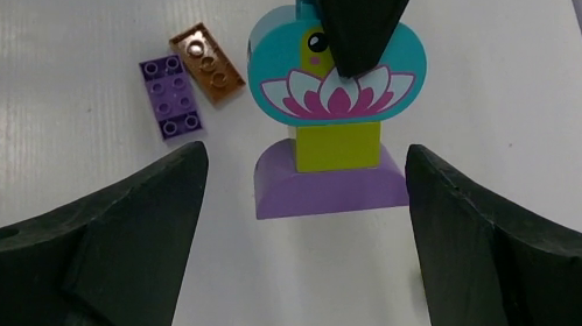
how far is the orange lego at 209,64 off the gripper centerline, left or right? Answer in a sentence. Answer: The lateral move that lines the hand up with the orange lego at 209,64 is 8.7 cm to the left.
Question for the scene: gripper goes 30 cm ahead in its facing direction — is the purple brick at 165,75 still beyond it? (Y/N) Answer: N
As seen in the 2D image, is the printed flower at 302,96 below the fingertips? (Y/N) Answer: N.
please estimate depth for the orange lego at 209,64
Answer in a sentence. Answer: The orange lego at 209,64 appears at a camera distance of 37.2 cm.
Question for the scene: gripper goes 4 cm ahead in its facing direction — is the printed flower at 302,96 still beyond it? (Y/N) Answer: N
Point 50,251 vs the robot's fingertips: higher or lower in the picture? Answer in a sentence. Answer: Point 50,251 is lower in the picture.
